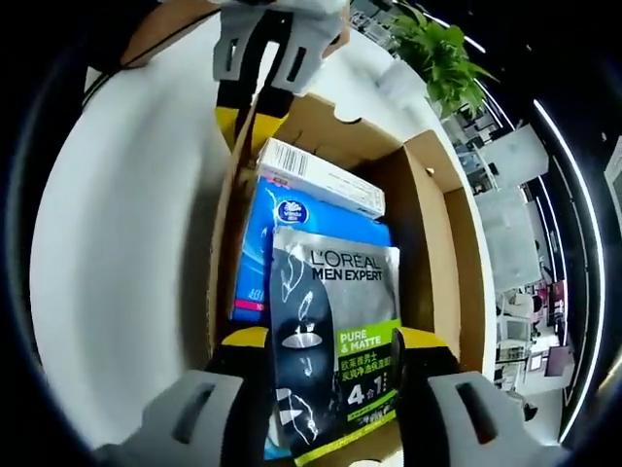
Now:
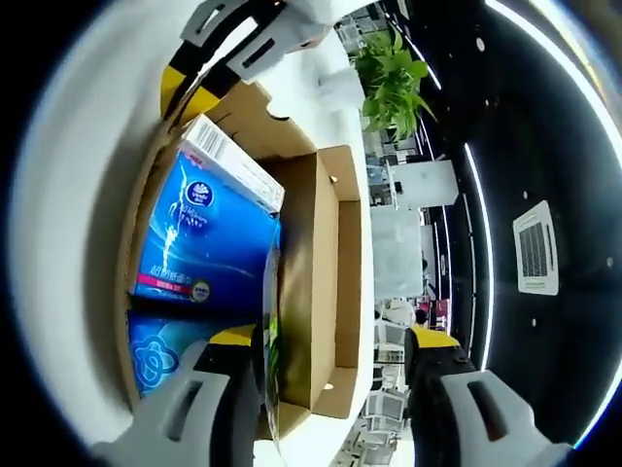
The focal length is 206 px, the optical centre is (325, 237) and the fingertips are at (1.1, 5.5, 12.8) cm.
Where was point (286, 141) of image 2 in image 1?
[368, 143]
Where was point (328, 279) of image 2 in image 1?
[447, 279]
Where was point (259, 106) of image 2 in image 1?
[325, 116]
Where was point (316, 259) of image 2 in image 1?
[432, 260]
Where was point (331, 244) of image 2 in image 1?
[446, 242]
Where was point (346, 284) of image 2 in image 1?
[468, 284]
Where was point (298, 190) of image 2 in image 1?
[397, 189]
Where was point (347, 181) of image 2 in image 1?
[444, 169]
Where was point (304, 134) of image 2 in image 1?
[384, 131]
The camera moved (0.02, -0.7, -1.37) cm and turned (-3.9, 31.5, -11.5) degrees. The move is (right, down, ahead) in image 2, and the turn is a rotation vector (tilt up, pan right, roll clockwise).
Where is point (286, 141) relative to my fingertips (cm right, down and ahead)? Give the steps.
Match in image 1: (368, 143)
Lens distortion: too large to triangulate
Depth by eye ≈ 20.1 cm
Right of the camera ≈ -4.2 cm
Down from the camera ≈ -10.3 cm
From the fingertips = (right, down, depth) − fingertips = (-4.2, -10.3, 20.1) − (1.1, 5.5, 12.8) = (-5.3, -15.8, 7.3) cm
Between the fingers? no
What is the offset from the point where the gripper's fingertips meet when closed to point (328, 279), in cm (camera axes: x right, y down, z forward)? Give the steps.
Match in image 1: (447, 279)
Lens distortion: too large to triangulate
Depth by eye ≈ 26.2 cm
Right of the camera = (x − centre x) × depth ÷ focal length = (328 − 325) × 26.2 ÷ 206 = 0.4 cm
Down from the camera = (y − centre y) × depth ÷ focal length = (279 − 237) × 26.2 ÷ 206 = 5.3 cm
From the fingertips = (right, down, depth) − fingertips = (0.4, 5.3, 26.2) − (1.1, 5.5, 12.8) = (-0.7, -0.2, 13.4) cm
Between the fingers? no
